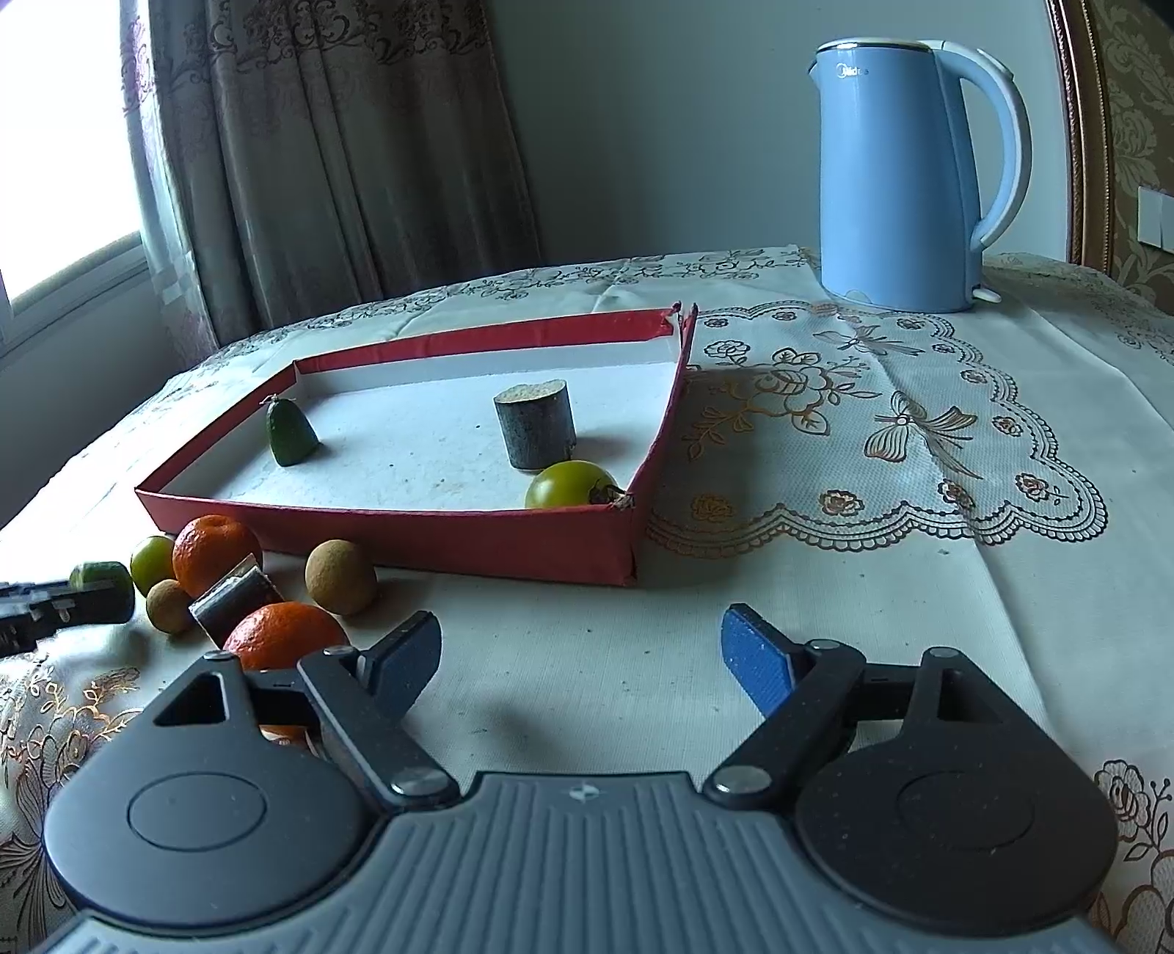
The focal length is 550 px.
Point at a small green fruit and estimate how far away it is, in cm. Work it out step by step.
Pixel: (569, 481)
Edges: (530, 486), (614, 480)
Size in the image = √((614 − 530)² + (486 − 480)²) = 84 px
True size ≈ 3.0 cm
Depth = focal length × true size / size in the image = 550 × 3.0 / 84 = 19.6 cm
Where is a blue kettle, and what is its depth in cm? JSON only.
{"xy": [907, 230], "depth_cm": 33.5}
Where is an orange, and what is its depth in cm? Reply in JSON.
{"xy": [213, 541], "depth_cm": 19.5}
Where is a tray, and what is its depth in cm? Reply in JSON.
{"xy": [409, 475], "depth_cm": 27.4}
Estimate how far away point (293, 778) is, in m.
0.052
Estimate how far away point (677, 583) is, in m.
0.182
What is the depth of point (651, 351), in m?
0.320
